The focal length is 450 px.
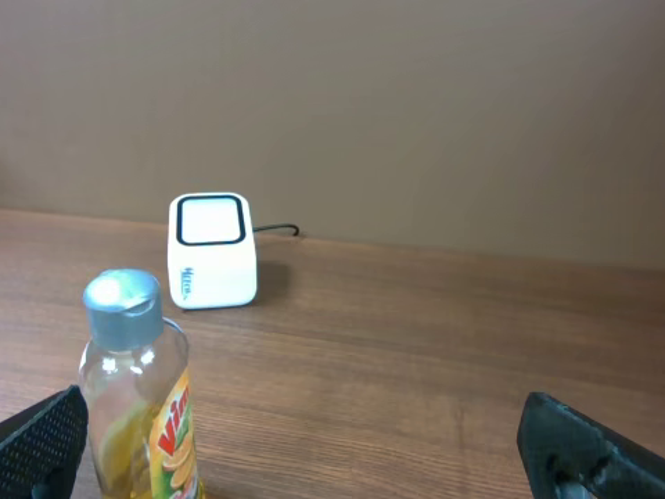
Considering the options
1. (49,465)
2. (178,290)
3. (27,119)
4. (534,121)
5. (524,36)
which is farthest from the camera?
(27,119)

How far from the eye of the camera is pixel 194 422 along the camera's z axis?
32.7 centimetres

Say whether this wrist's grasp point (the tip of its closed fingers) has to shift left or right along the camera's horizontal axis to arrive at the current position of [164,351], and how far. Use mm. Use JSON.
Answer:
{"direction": "left", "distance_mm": 70}

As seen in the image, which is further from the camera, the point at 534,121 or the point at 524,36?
the point at 534,121

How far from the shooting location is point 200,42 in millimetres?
546

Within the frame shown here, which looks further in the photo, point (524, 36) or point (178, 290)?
point (524, 36)

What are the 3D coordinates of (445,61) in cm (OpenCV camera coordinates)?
(13.1, -21.9, 53.0)

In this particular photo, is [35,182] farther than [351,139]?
Yes

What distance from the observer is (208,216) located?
48.7cm

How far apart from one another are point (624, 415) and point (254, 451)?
0.293 m

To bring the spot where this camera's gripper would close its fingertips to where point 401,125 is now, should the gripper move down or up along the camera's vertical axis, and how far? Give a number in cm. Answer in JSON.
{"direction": "up", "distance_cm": 18.9}

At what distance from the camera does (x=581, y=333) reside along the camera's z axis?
47.0 cm

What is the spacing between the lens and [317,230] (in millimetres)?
643

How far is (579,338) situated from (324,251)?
30.8cm

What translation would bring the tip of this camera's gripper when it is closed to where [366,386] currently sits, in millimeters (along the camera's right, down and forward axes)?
(34, 79, 283)

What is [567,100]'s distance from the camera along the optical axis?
0.536 metres

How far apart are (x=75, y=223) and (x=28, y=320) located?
10.14 inches

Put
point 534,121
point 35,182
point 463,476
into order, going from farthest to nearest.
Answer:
point 35,182 → point 534,121 → point 463,476

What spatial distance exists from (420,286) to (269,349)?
0.211 m

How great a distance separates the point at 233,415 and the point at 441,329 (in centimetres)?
22.6

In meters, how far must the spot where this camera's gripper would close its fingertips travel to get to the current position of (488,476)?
0.267

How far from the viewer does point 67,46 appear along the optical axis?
1.849 feet

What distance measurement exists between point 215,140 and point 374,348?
35.7 centimetres

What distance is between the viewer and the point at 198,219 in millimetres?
482

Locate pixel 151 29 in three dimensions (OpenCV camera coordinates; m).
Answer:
(-0.226, -0.275, 0.545)

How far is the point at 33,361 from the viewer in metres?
0.373

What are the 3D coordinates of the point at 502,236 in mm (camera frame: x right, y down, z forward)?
(227, -18, 618)
